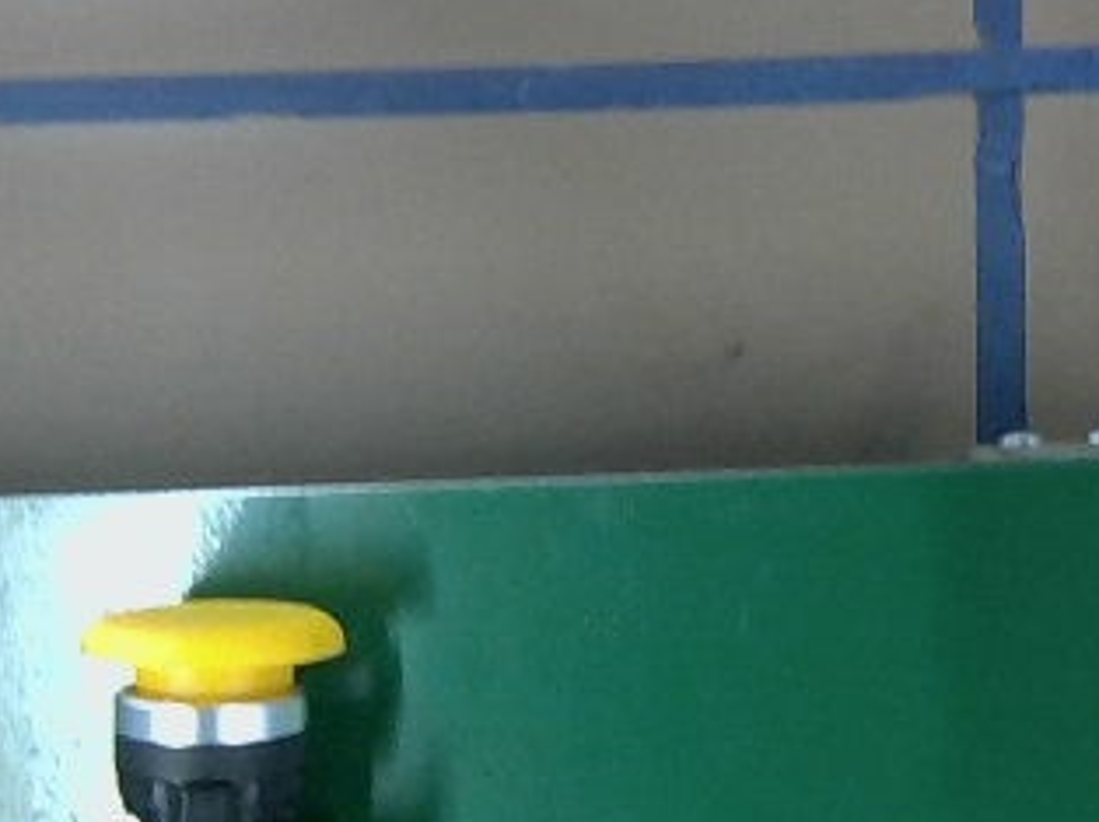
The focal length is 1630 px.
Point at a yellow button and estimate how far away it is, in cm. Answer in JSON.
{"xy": [201, 648], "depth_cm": 25.7}
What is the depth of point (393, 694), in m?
0.274
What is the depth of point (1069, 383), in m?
0.337
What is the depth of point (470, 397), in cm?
34.5
